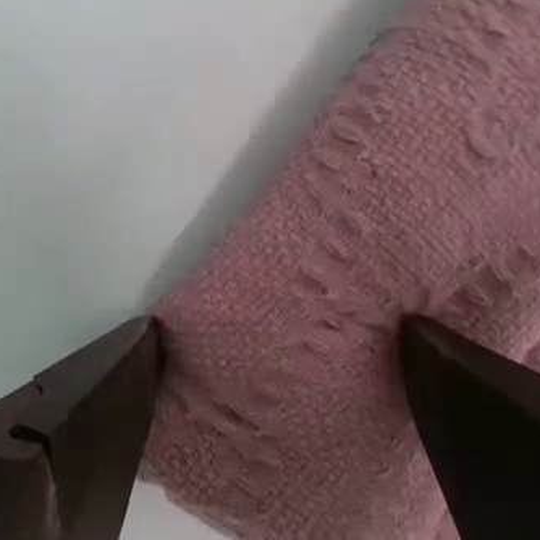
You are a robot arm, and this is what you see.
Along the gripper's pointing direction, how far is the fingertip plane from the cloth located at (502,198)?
1.0 centimeters.
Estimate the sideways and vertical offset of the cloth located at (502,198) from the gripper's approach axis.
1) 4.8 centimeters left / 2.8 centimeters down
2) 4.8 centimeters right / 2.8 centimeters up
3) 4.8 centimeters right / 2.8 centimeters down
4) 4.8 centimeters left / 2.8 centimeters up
2
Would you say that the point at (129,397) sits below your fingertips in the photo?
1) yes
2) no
1
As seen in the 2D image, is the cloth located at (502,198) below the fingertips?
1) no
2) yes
1
